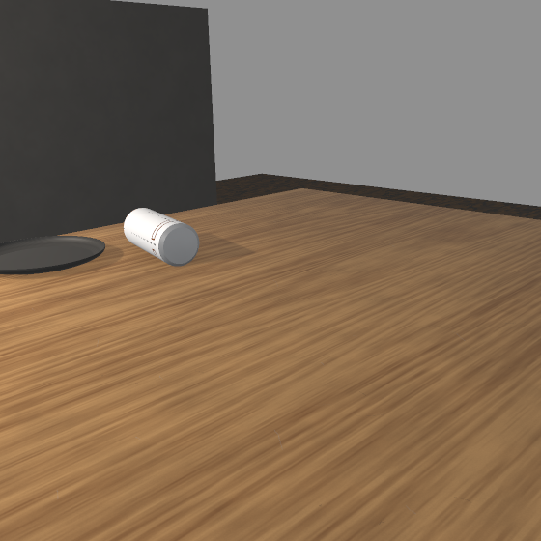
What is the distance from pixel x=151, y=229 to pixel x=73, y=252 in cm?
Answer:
12.7
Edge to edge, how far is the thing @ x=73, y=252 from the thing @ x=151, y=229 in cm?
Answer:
3.2
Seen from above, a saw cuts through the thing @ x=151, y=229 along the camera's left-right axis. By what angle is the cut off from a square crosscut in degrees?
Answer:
32
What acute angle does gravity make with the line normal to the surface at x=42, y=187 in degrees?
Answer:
90
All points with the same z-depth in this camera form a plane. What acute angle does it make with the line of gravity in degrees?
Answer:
17
